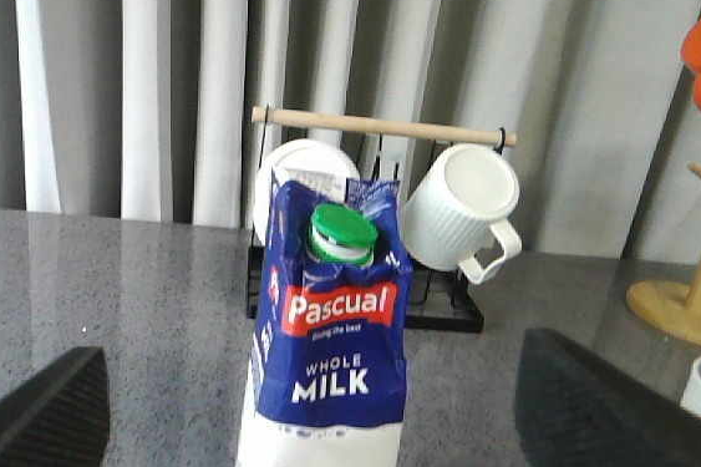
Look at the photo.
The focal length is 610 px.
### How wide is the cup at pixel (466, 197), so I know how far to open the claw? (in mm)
About 100 millimeters across.

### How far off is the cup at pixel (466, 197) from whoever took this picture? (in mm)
Its depth is about 504 millimeters.

